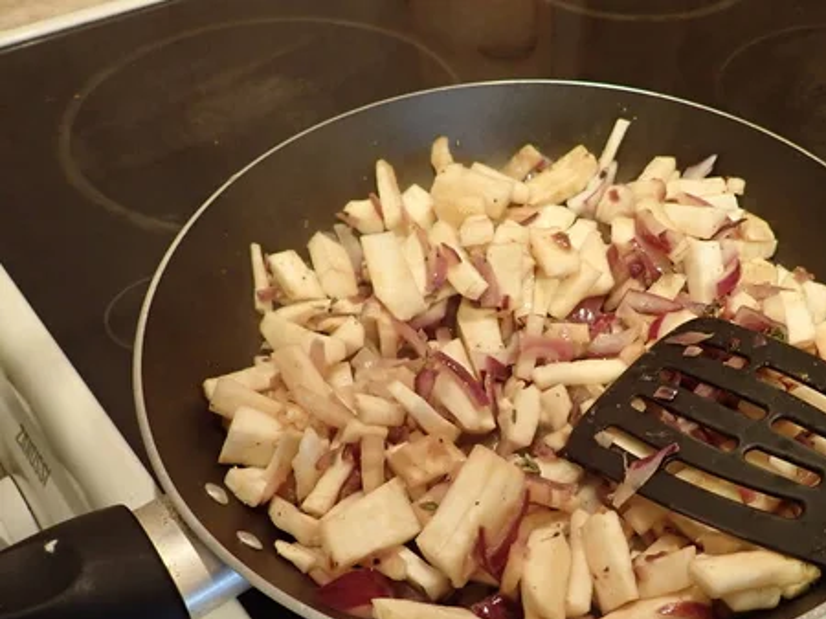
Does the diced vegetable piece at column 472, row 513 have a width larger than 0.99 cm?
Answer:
Yes.
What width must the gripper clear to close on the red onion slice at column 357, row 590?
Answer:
Roughly 1.2 cm.
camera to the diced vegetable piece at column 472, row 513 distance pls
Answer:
Roughly 45.2 cm.
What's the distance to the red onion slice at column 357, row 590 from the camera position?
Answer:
Roughly 44.3 cm.
